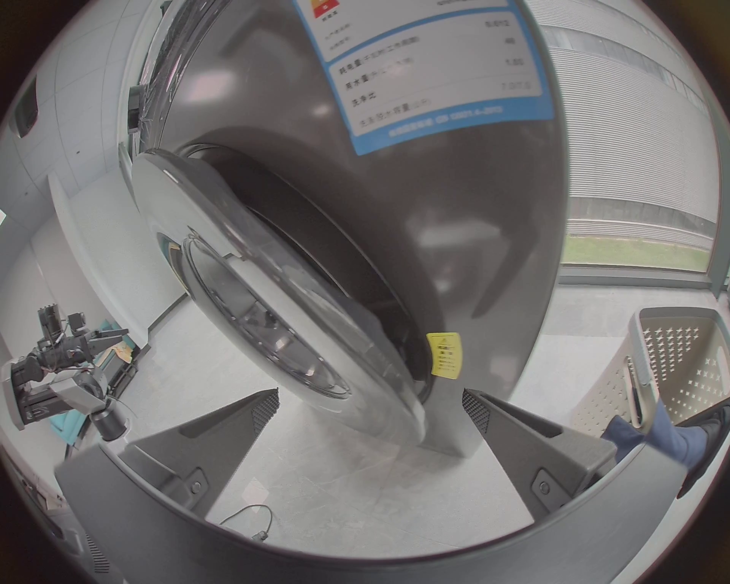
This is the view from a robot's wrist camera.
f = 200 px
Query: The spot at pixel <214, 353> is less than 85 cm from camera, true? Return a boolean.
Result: false
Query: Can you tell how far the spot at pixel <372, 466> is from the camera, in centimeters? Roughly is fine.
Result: roughly 42 cm
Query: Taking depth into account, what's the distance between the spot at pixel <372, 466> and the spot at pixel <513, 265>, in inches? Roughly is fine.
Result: roughly 23 in
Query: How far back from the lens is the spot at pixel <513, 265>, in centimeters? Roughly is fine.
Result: roughly 6 cm
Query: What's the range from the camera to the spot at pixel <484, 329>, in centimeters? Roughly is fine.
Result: roughly 9 cm
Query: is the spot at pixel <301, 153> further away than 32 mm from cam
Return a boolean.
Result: true
